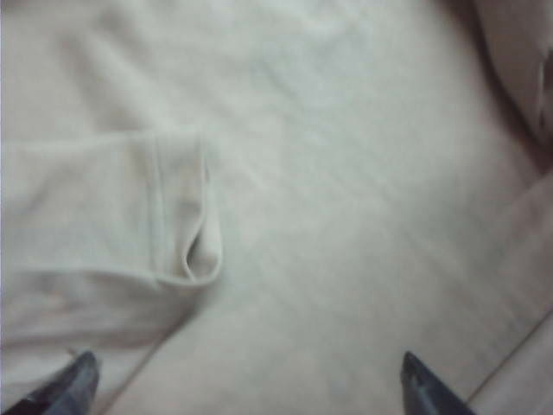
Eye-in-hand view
(1) How far is the spot at (206, 194) from where the picture was taken, in centimetres?
Solution: 18.1 centimeters
(2) How far is the spot at (105, 109) from where the picture was taken, in centimetres?
Solution: 17.3 centimeters
(3) How far is the spot at (82, 58) from where the picture was taken, in centimetres?
Solution: 17.3 centimeters
(4) How far is the spot at (528, 345) from where the picture was taken, in centimetres?
Solution: 25.5 centimeters
(5) How far is the spot at (31, 341) from where the picture was taken, in centimetres?
Solution: 13.8 centimeters
(6) How far is the spot at (287, 305) from where the picture was taken, in centimetres?
Solution: 18.8 centimeters
(7) Let me know the depth of the spot at (16, 212). I need it in centimetres.
Solution: 14.9 centimeters
